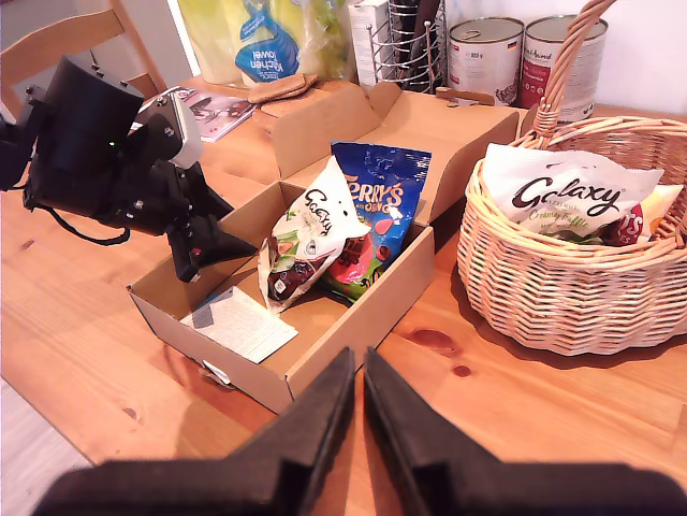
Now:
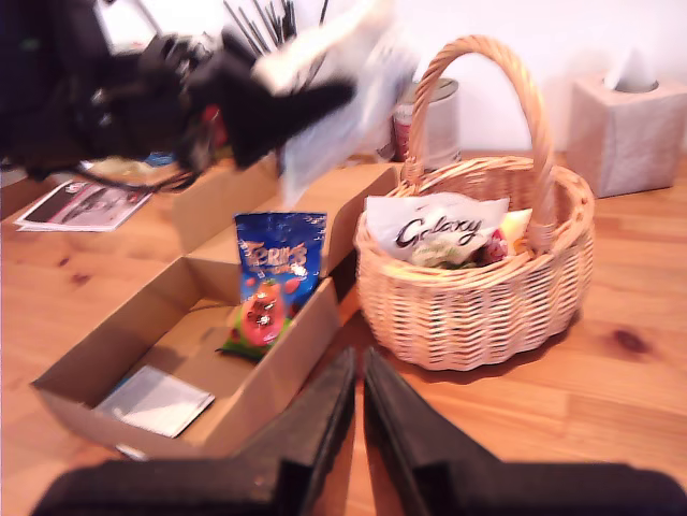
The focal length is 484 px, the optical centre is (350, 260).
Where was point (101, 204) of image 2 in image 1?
[204, 114]
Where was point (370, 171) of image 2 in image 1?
[487, 114]
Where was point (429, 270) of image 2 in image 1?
[550, 239]
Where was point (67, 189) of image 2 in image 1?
[173, 94]
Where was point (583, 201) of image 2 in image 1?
out of view
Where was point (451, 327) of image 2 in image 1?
[562, 307]
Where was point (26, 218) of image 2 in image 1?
hidden
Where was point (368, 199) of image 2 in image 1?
[490, 146]
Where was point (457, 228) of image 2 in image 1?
[589, 195]
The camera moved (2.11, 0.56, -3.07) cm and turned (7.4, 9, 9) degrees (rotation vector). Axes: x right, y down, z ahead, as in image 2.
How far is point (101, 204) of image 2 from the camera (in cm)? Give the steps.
Same point in image 1: (204, 114)
Lens distortion: small
With the camera's turn undone = (204, 114) rotated by (-7.4, -9, -9) degrees = (104, 204)
Disparity in x = 104 − 101 = 3 px, too small to triangulate
Depth ≈ 88.0 cm
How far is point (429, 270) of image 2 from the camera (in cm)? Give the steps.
Same point in image 1: (550, 239)
Lens distortion: small
With the camera's turn undone = (550, 239) rotated by (-7.4, -9, -9) degrees = (465, 277)
Disparity in x = 465 − 429 = 36 px
Pixels from centre = 465 − 350 = 115 px
Depth = (focal length × move right − pixels from centre × move ahead) ÷ disparity = (484 × 2.11 − 115 × (-3.07)) ÷ 36 = (1021.24 − (-353.05)) ÷ 36 = 1374.29 ÷ 36 = 38.2 cm
